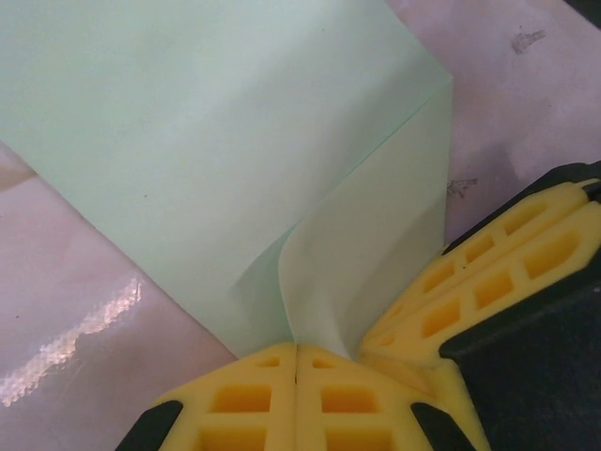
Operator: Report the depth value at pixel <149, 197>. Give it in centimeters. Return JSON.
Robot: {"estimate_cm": 8.6}
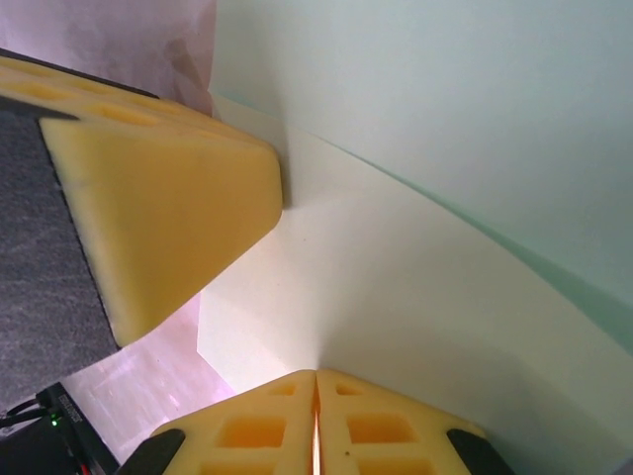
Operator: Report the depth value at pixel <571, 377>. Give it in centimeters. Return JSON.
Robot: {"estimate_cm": 5.4}
